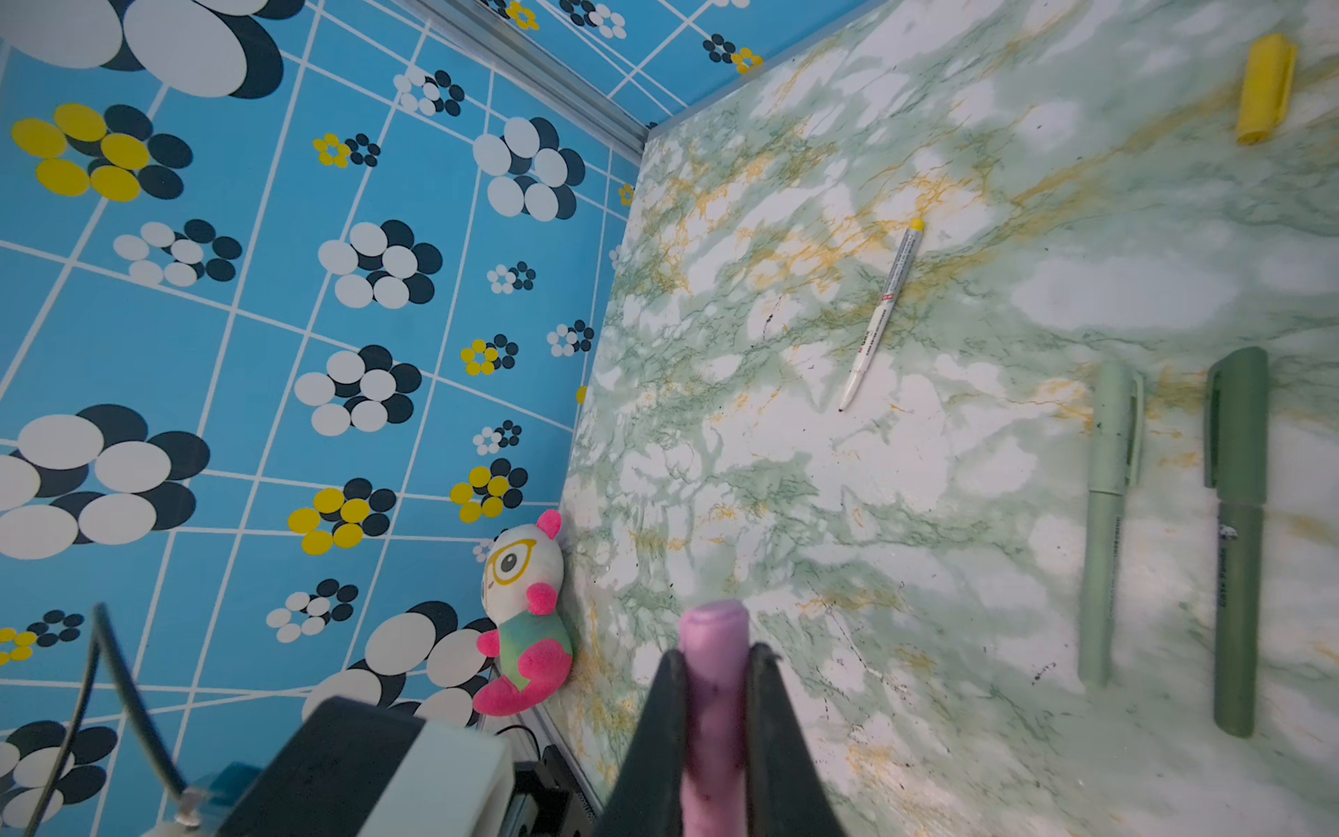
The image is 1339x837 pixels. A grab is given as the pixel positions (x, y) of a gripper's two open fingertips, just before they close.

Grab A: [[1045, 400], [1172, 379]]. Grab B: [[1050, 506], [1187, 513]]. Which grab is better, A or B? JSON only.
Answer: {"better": "B", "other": "slips"}

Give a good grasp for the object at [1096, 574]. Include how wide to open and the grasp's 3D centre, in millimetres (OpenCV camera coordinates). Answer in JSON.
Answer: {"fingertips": [[1062, 514], [1158, 530]], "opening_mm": 34, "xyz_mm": [182, 50, 214]}

